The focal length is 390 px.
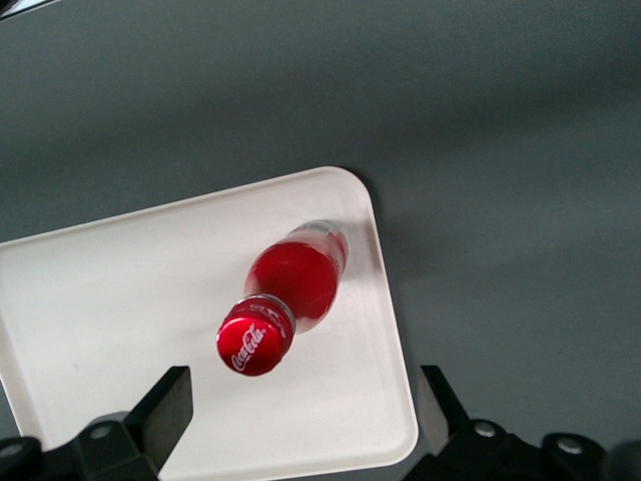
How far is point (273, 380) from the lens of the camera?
0.341 metres

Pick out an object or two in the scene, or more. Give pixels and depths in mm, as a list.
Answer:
- tray (110, 291): 341 mm
- coke bottle (290, 291): 186 mm

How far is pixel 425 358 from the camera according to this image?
0.326 meters

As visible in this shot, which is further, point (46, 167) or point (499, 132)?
point (46, 167)

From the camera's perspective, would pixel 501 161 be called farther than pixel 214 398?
No

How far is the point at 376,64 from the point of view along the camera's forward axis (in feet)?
0.953

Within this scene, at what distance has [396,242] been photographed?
31.1 centimetres

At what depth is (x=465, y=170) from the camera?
0.298m

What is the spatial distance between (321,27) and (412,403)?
314 mm

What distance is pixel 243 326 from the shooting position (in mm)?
146

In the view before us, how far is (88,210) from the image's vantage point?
33.0 centimetres

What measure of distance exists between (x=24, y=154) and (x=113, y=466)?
1.149 ft

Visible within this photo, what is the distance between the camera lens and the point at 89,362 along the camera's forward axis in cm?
35.6

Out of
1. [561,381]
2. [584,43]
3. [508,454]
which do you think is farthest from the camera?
[561,381]

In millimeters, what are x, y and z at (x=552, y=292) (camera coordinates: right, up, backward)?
(182, -41, -307)

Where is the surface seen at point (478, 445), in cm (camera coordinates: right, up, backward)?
(3.5, -4.7, -8.8)

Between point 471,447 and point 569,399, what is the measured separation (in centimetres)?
30.2

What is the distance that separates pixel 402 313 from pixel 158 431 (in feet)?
0.776
